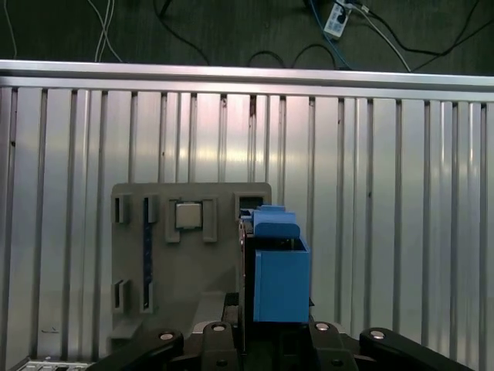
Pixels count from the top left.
Input: Which direction word would mislead someone about where the disk is relative to the small square silver chip at (188, 215), left or right?
Output: left
Input: If the disk and the small square silver chip at (188, 215) swapped places, would the disk look bigger to the camera afterward?
Output: no
Input: Someone says the disk is nearer to the camera than the small square silver chip at (188, 215). Are they right?
Output: yes
Input: After swapping the positions of the small square silver chip at (188, 215) and the disk in an editor, which side of the small square silver chip at (188, 215) is the disk on, right or left?
Output: left
